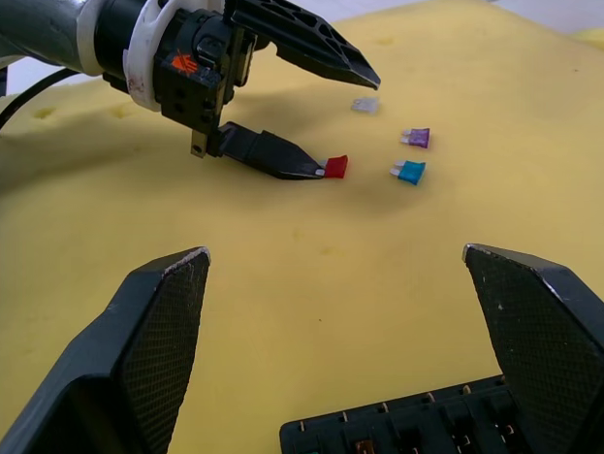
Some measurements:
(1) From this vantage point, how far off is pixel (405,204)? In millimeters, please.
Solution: Roughly 220 mm.
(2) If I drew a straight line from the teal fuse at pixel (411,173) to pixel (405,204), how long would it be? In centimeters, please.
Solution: My estimate is 2.5 cm.
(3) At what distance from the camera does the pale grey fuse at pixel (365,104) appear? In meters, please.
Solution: Its depth is about 0.295 m.
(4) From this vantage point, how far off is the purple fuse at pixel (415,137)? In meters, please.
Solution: Roughly 0.260 m.
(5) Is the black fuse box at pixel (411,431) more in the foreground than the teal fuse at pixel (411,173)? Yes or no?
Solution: Yes
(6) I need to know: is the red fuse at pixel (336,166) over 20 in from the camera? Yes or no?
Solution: No
